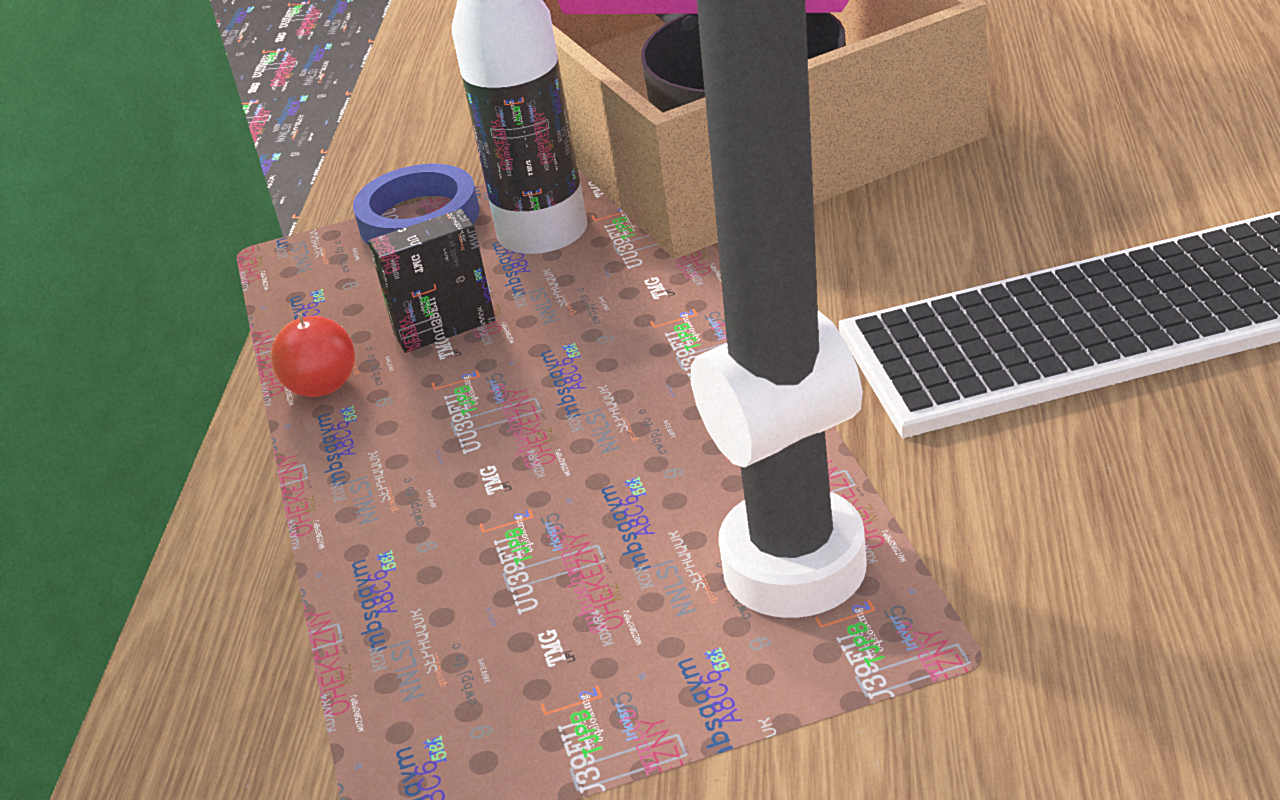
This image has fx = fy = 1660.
How far is the box @ <433, 280> from the keyboard @ <1072, 326> in feet? 1.5 ft
How far is the point at <583, 151> from the point at <1241, 280> in feet? 1.8 ft
How far is the point at <978, 262> from the point at <560, 190> in feet? 1.1 ft
How far is the point at <993, 23> from the point at <543, 114> in feet? 1.7 ft
How far does the camera sit from the point at <543, 114> in feet? 4.2 ft
More than 3 ft between the camera and the point at <993, 23>? Yes
From where this photo was taken, how far away is the keyboard @ <1072, 326> in feet? 3.8 ft
